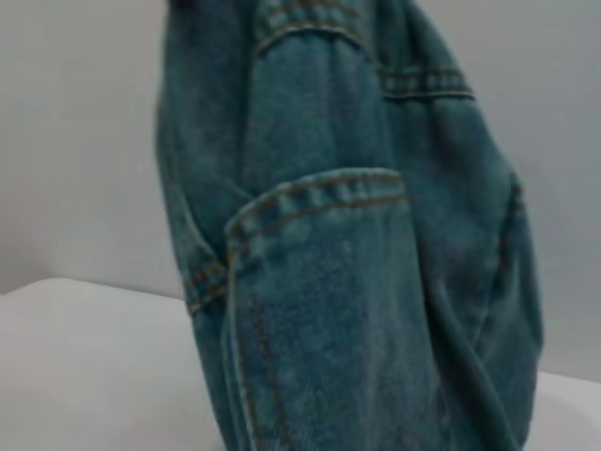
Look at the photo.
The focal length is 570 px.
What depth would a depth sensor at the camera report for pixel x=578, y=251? 13.4 in
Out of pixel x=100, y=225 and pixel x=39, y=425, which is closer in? pixel x=39, y=425
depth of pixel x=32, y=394 17.4 in
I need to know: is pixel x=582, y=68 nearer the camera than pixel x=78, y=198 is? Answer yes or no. yes
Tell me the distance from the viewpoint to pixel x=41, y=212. 24.5 in
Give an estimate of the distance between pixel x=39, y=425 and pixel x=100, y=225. 9.2 in
